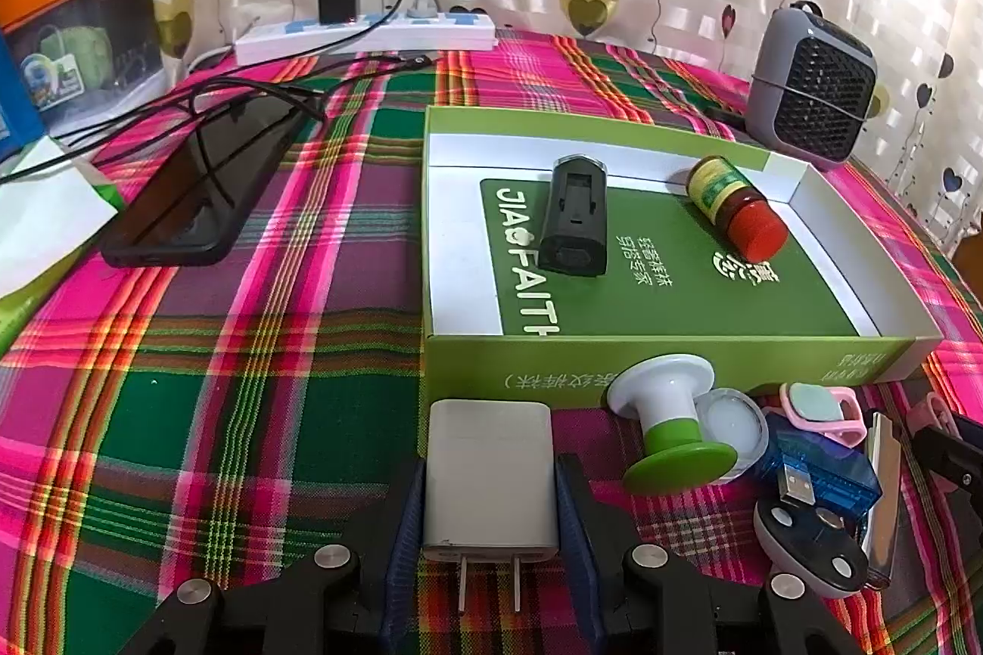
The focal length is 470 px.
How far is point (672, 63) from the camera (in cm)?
45.9
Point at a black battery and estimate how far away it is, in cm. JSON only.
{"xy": [575, 212], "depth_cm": 17.6}
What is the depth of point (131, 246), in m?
0.165
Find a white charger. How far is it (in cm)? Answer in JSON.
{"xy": [490, 485], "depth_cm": 10.9}
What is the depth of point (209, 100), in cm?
28.6
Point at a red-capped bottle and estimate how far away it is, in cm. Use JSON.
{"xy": [736, 209], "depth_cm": 18.8}
